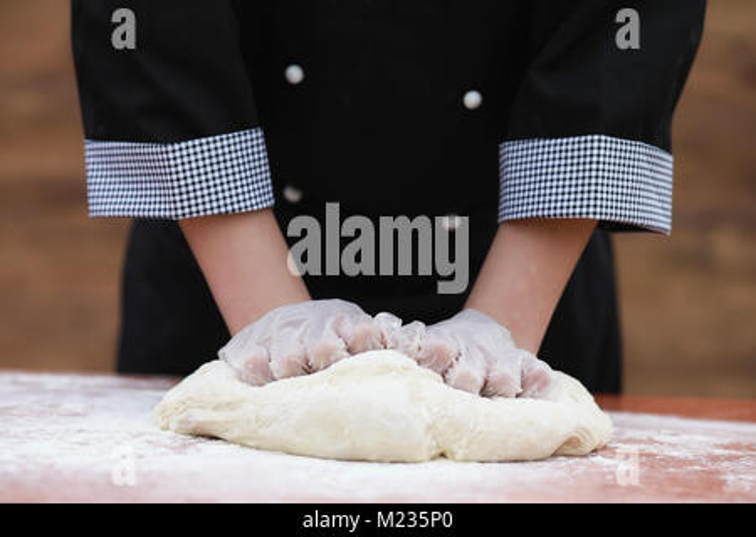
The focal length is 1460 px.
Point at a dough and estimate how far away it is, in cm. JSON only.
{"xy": [380, 415], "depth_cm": 101.0}
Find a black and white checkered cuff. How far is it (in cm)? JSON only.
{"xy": [178, 177], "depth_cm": 115.8}
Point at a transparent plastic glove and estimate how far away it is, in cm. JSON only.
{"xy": [301, 339], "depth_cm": 107.8}
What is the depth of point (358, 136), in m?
1.318
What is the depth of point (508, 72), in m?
1.304
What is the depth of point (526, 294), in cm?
116.8
